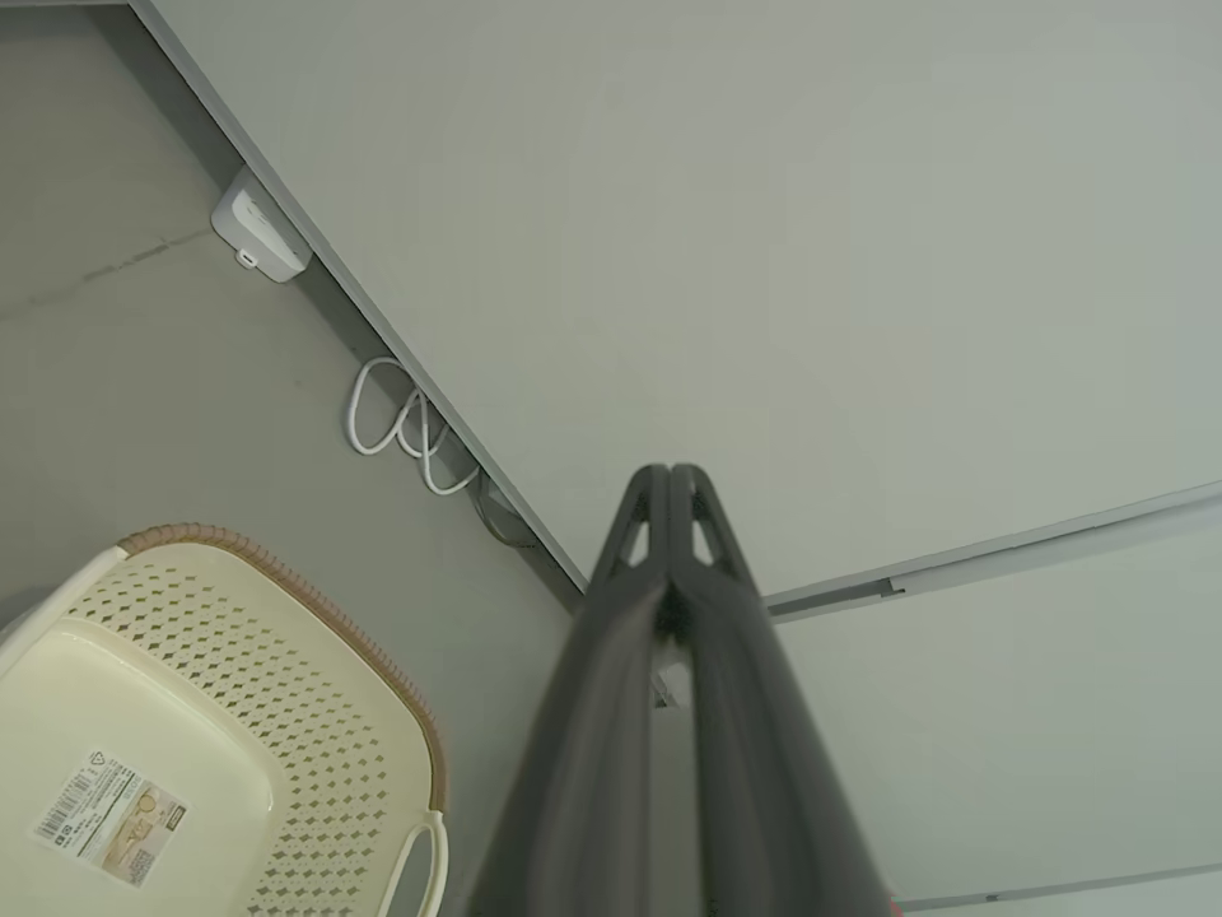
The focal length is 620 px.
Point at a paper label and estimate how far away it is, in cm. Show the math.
Pixel: (112, 819)
Endpoints: (62, 789), (161, 855)
Span in pixels = √((161 − 62)² + (855 − 789)²) = 119 px
Real span ≈ 7.7 cm
Depth = focal length × real span / span in pixels = 620 × 7.7 / 119 = 40.1 cm
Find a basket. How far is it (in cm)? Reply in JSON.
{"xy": [169, 759], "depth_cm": 42.5}
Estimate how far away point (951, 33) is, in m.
0.51
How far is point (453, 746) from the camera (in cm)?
68.7
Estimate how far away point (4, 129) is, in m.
0.45
